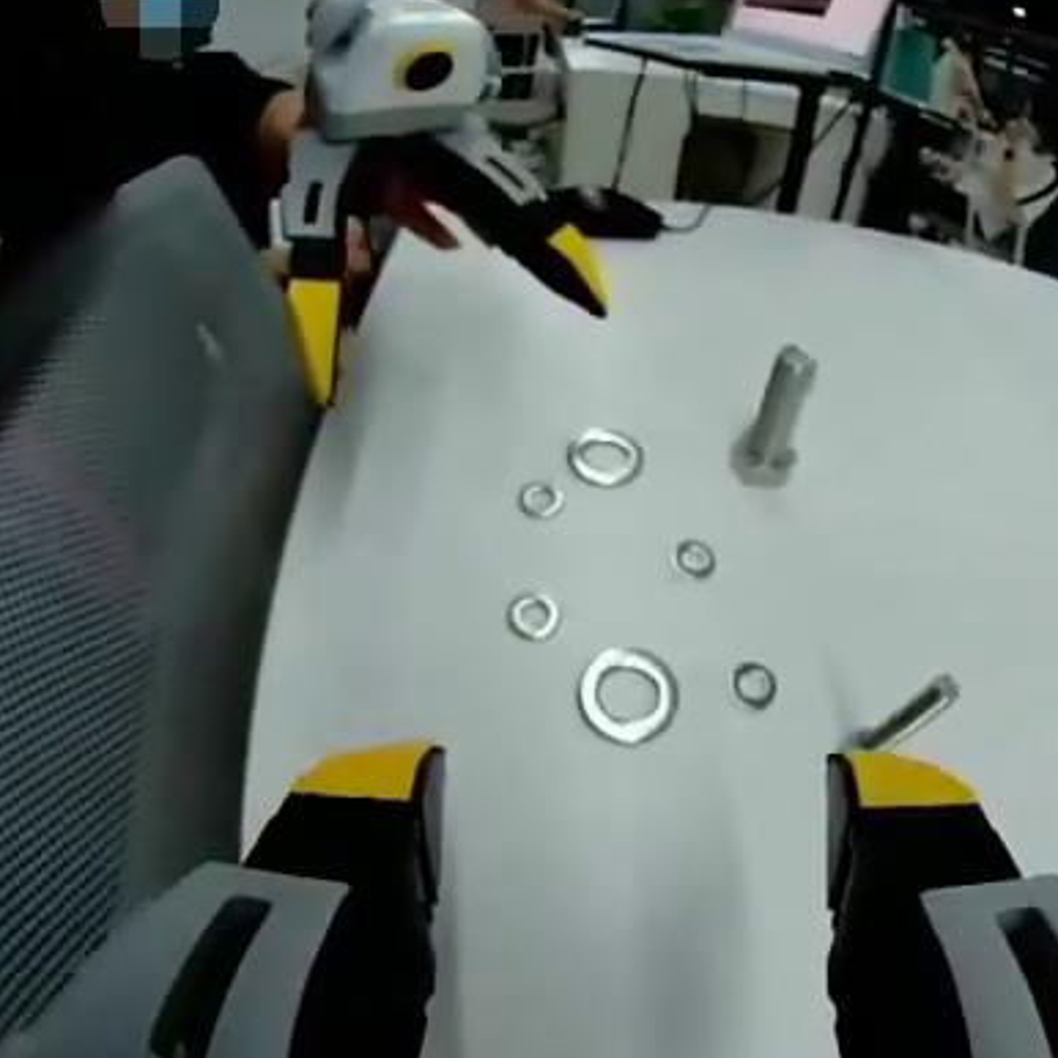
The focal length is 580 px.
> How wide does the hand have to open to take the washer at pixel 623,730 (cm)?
3.5 centimeters
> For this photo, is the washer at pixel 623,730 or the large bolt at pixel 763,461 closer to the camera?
the washer
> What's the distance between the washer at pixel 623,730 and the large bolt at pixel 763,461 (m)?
0.141 meters
